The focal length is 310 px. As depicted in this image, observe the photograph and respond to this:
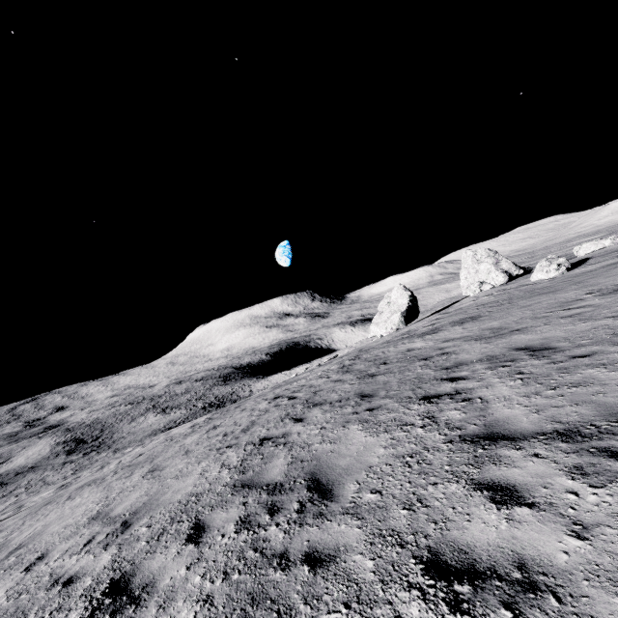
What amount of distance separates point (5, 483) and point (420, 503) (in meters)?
75.8

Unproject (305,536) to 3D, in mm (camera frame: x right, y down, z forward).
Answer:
(-40, 2665, 3621)

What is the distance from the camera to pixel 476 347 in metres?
9.29

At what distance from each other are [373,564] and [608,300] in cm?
1049

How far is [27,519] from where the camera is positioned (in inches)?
406

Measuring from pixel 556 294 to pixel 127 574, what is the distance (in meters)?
15.7

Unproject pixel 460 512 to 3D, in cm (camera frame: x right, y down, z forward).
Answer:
(154, 206, 314)

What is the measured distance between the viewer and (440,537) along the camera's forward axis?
2.92m

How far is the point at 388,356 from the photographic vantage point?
13453 millimetres

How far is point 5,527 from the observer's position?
415 inches

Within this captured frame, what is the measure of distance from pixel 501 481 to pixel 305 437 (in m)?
4.23

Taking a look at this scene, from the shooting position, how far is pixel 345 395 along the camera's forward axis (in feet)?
30.8

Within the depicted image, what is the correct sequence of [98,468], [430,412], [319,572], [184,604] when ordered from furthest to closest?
1. [98,468]
2. [430,412]
3. [184,604]
4. [319,572]

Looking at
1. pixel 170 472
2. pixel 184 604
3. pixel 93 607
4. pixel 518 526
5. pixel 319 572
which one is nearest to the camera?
pixel 518 526

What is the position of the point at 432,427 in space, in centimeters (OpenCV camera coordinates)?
(205, 197, 514)

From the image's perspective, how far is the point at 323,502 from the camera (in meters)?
4.16

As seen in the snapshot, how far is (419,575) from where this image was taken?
2619 millimetres

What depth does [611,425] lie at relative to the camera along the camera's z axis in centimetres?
356

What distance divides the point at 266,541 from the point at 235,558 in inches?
15.8

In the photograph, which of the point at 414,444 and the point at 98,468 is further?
the point at 98,468

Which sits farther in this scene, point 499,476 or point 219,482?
point 219,482

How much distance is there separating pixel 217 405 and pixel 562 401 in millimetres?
71766
